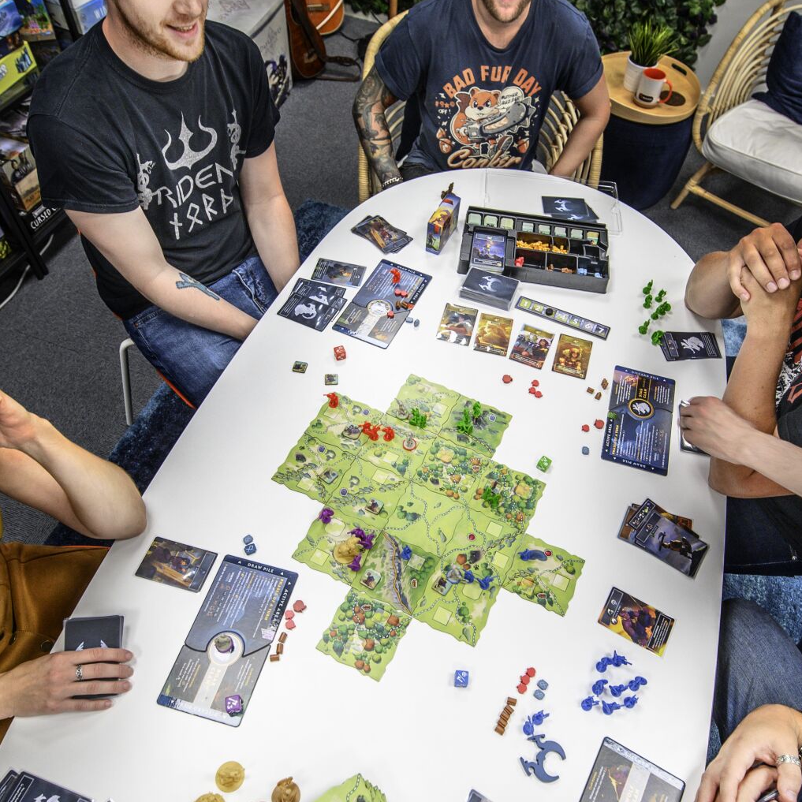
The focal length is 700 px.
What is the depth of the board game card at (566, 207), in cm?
207.6
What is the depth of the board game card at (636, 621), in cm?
127.0
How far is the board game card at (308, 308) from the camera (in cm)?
171.4
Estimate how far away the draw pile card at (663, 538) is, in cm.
138.1
